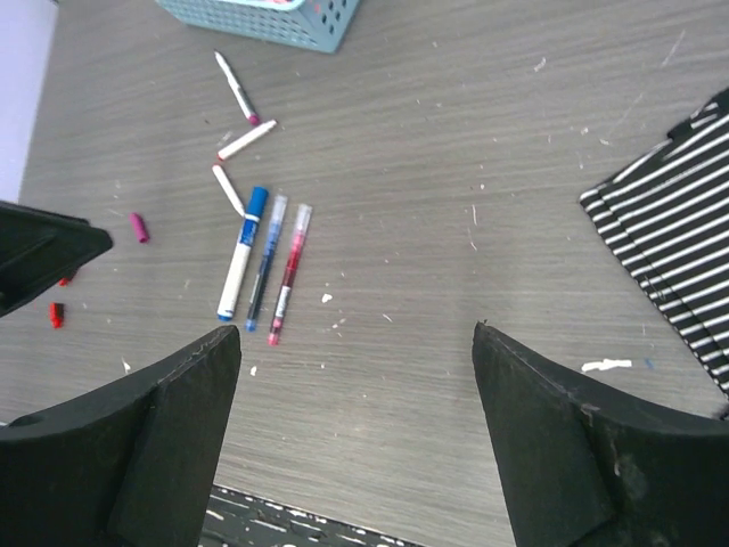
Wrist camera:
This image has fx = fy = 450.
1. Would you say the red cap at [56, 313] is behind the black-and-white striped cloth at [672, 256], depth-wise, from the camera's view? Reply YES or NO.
YES
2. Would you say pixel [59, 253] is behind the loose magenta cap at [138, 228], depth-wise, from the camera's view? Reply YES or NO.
NO
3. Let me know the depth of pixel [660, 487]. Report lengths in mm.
about 56 millimetres
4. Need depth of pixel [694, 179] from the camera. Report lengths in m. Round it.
about 0.30 metres
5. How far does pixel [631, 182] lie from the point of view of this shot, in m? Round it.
about 0.32 metres
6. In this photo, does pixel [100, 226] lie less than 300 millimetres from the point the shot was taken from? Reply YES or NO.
NO
